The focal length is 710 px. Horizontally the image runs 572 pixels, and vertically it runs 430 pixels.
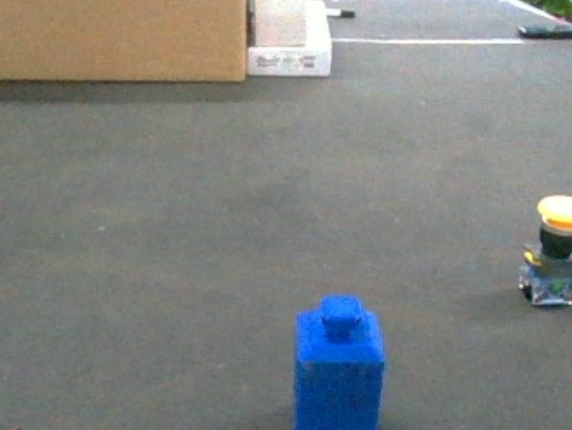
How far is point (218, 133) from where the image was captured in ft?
3.09

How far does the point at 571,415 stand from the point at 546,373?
4.1cm

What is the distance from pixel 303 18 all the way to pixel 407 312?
0.77 meters

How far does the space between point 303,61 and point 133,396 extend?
86.4 cm

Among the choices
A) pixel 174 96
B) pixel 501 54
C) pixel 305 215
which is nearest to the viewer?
pixel 305 215

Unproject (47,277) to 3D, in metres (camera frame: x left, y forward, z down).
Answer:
(0.199, 0.578, 0.052)

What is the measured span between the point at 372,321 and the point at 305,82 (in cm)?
83.1

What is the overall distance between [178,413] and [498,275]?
0.30 m

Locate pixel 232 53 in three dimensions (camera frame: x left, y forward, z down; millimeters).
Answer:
(87, 1151, -253)

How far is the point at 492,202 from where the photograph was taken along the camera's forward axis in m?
0.74

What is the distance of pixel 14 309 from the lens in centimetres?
53.3

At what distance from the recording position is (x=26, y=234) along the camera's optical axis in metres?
0.65

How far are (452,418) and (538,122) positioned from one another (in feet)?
2.23

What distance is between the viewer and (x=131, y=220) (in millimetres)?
685

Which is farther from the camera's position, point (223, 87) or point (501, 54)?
point (501, 54)

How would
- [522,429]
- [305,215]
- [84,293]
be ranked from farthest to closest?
[305,215]
[84,293]
[522,429]

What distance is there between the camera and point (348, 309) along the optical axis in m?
0.37

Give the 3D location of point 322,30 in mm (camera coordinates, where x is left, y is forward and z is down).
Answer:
(-67, 1384, -344)

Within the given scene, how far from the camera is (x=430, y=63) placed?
132.9 centimetres

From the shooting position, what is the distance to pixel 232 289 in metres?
0.56

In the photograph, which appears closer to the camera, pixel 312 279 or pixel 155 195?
pixel 312 279

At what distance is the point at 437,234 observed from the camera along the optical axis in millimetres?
661

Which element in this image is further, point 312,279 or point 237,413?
point 312,279
